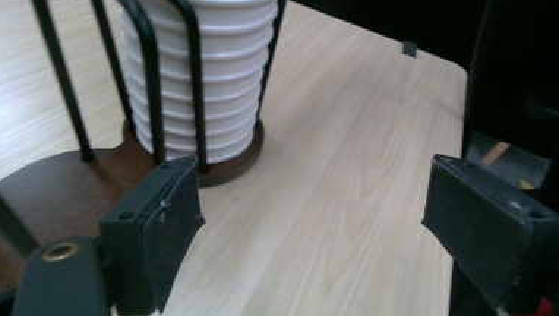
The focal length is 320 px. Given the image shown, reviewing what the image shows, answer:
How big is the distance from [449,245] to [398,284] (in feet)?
0.423

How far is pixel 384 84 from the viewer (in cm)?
38.0

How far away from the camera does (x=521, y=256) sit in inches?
2.52

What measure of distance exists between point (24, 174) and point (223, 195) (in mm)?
120

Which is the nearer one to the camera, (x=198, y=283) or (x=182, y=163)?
(x=182, y=163)

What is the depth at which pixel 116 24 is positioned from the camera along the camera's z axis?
352mm

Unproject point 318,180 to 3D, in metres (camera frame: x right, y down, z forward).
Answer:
(0.030, 0.018, 0.249)

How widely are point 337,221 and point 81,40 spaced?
31.3 centimetres

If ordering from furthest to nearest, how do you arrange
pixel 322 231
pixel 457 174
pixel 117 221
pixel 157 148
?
pixel 322 231 → pixel 157 148 → pixel 457 174 → pixel 117 221

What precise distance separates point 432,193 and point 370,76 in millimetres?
318

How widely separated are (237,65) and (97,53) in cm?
21.7

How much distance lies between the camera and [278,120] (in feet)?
0.958

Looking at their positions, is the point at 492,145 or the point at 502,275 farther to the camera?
the point at 492,145

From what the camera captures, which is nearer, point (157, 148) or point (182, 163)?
point (182, 163)

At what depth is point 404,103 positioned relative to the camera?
35.8 centimetres

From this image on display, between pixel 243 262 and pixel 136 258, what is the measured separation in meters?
0.133

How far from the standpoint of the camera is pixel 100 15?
172mm

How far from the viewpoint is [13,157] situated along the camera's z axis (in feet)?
0.699

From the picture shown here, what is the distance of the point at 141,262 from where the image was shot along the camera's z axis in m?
0.066

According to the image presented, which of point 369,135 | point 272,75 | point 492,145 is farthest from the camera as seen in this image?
point 492,145

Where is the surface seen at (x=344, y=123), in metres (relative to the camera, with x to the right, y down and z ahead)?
(0.063, -0.034, 0.309)

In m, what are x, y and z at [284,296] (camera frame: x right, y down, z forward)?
(0.003, 0.079, 0.182)

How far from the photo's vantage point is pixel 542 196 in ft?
1.265
